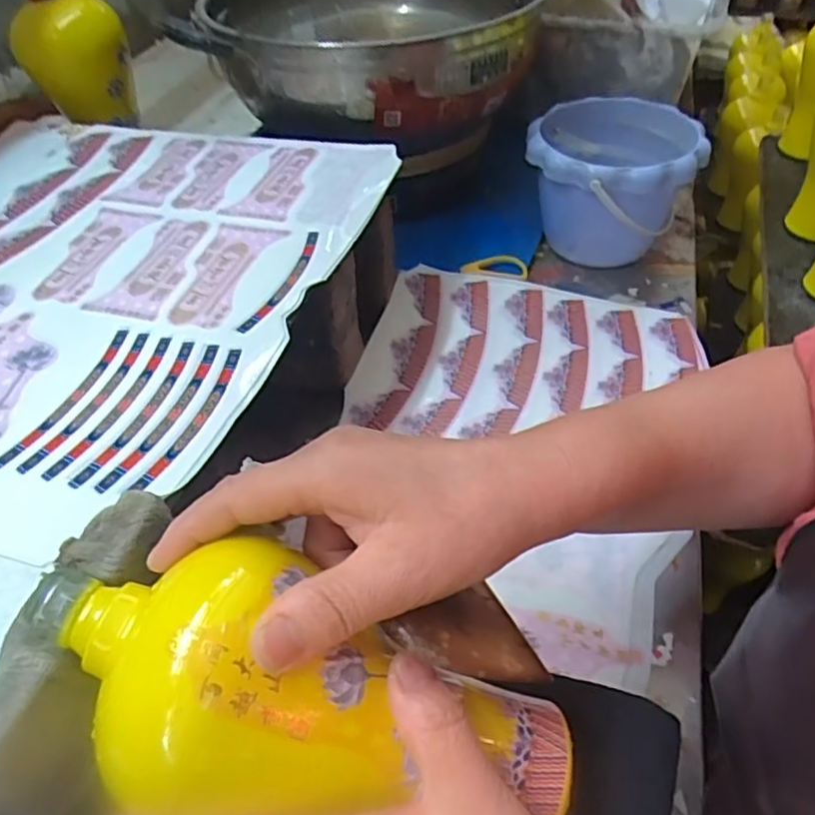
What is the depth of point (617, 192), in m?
0.573
